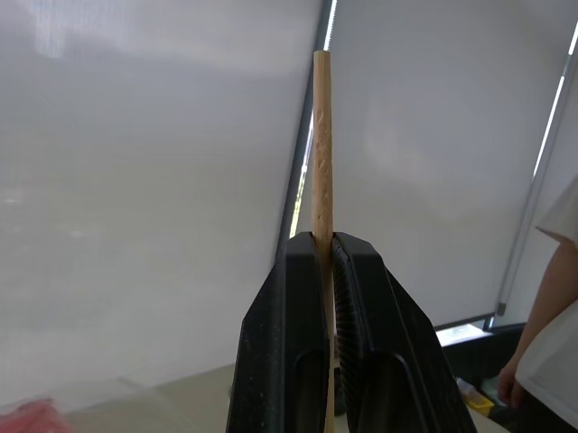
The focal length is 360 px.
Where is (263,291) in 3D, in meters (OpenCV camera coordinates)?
(-0.005, 0.015, 0.071)

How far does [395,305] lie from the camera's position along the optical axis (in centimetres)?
6.7

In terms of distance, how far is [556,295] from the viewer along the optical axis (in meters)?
0.80

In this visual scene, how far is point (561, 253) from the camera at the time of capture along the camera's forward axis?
81.1cm

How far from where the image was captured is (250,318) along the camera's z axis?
0.07 meters

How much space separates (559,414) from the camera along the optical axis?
759 millimetres

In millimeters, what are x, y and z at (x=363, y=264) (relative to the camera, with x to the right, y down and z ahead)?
(16, 10, 75)

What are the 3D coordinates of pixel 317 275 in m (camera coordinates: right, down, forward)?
(0.006, 0.012, 0.072)

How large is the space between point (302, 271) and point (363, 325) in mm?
16

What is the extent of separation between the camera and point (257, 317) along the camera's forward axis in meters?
0.07

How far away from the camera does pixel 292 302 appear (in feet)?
0.21

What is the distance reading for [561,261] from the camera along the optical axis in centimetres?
80.7

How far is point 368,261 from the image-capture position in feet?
0.25
